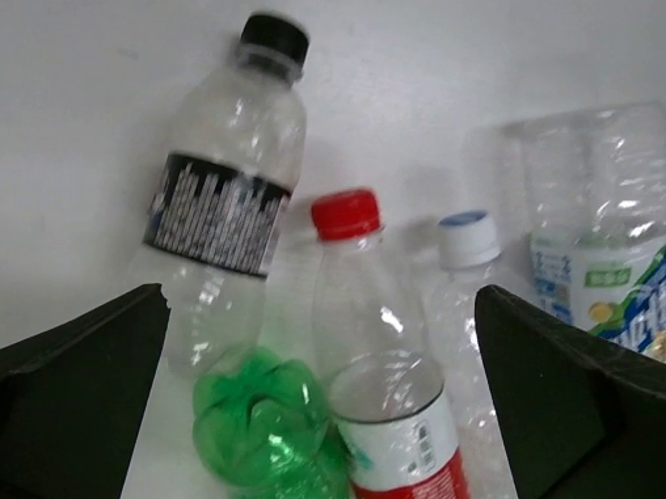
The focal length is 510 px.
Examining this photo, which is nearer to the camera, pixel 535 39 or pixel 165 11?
pixel 165 11

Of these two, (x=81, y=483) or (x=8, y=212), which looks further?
(x=8, y=212)

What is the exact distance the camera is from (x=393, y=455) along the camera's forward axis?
0.781 ft

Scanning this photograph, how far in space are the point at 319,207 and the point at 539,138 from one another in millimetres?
139

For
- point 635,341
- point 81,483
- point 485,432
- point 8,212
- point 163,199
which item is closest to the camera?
point 81,483

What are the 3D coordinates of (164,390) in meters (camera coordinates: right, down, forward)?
(-0.086, 0.072, 0.264)

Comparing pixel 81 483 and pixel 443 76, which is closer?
pixel 81 483

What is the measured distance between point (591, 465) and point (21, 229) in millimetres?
242

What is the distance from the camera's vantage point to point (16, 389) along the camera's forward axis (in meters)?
0.08

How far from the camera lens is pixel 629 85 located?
310mm

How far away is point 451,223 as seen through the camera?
0.842ft

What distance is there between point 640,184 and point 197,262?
216 mm

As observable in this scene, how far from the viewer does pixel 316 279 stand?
0.26 metres

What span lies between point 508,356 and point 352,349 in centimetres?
13.9

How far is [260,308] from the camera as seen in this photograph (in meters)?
0.22

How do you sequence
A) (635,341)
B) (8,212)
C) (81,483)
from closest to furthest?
(81,483) < (8,212) < (635,341)

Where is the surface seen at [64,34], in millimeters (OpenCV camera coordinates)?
(-119, -95, 225)

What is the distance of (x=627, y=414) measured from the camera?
7.1 centimetres

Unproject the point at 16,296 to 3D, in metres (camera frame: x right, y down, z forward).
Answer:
(-0.147, 0.022, 0.238)

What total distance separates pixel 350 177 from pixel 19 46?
163 millimetres

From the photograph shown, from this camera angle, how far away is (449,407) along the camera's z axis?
0.25m

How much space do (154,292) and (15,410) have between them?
62mm

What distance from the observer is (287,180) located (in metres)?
0.22
